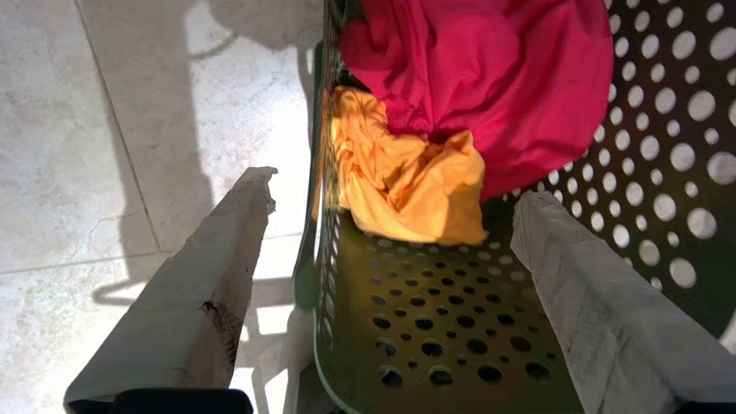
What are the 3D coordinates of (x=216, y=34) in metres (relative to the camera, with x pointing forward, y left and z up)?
(0.487, 0.185, 0.210)

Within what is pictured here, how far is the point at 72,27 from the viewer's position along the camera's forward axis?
1.509ft

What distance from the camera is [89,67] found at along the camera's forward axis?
0.476m

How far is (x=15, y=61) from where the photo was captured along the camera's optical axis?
462 mm

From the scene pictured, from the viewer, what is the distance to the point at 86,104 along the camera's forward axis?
48.9cm

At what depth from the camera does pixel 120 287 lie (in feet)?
1.893

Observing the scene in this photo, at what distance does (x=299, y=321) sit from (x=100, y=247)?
12.15 inches

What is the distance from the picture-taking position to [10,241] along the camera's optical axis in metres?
0.529

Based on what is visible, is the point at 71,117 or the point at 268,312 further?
the point at 268,312

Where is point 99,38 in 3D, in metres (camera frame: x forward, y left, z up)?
(0.468, 0.319, 0.200)

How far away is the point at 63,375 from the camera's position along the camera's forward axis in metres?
0.618

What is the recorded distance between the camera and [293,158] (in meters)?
0.550

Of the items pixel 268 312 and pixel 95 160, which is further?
pixel 268 312

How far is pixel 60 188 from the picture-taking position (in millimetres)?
517

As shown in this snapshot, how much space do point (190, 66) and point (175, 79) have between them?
2.6cm

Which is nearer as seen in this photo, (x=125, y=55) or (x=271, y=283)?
(x=125, y=55)

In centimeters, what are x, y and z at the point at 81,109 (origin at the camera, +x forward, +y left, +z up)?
(49.0, 35.8, 12.2)

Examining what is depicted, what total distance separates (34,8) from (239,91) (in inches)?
9.26

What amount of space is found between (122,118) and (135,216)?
13.4cm

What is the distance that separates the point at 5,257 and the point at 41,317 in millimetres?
103

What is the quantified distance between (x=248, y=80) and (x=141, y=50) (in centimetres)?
12.8
